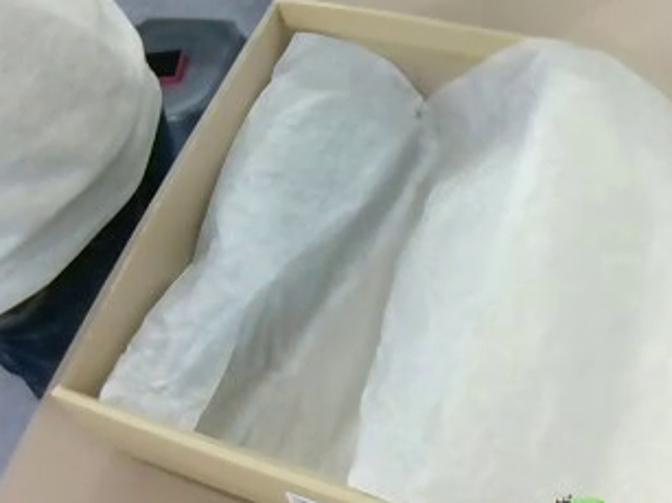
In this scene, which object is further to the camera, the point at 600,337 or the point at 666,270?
the point at 666,270

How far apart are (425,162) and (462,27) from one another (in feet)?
0.335

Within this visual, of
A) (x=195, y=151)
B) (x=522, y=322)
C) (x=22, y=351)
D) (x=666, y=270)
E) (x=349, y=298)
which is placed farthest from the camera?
(x=22, y=351)

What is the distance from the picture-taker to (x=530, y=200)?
0.454 metres

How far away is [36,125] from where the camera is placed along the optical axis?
1.788ft

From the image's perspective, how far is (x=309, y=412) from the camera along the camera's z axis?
0.528 meters

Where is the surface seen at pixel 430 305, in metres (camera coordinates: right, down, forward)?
(0.051, 0.029, 0.427)

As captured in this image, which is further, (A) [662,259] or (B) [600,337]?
(A) [662,259]

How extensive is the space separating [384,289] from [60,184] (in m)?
0.266

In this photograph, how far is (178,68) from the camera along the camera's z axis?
1.415m

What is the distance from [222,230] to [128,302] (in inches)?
3.02

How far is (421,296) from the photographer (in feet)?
1.434

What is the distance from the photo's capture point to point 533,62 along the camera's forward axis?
0.506 m

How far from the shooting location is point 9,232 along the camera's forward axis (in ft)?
1.911

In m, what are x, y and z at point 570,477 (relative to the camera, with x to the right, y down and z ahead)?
(0.127, 0.121, 0.405)

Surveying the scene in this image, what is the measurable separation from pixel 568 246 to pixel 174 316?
24.2cm

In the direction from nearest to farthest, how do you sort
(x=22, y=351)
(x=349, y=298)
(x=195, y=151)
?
(x=195, y=151)
(x=349, y=298)
(x=22, y=351)

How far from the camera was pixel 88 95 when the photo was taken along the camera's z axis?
58.4 centimetres

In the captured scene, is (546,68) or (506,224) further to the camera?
(546,68)

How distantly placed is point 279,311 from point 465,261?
5.79 inches

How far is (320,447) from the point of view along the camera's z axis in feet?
1.684

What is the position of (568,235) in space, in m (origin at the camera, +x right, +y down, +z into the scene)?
(0.137, -0.010, 0.456)

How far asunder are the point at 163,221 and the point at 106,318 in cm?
7.6
